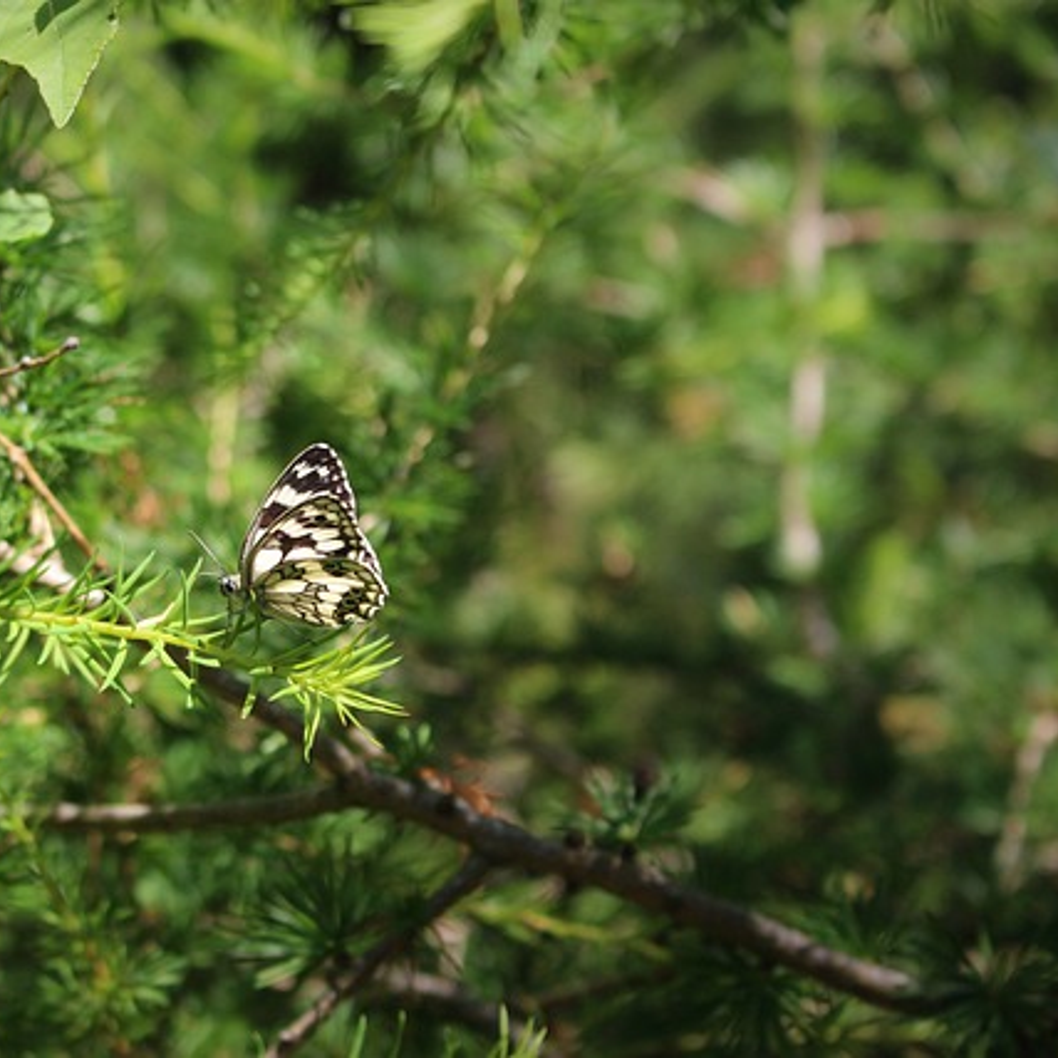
Prompt: How wide must the gripper open to fit around the dry stick at pixel (593, 868)? No need to be exact.
Response: 6 millimeters

Prompt: Depth of the dry stick at pixel (593, 868) from the viewer? No need to be exact.
Response: 354 millimeters

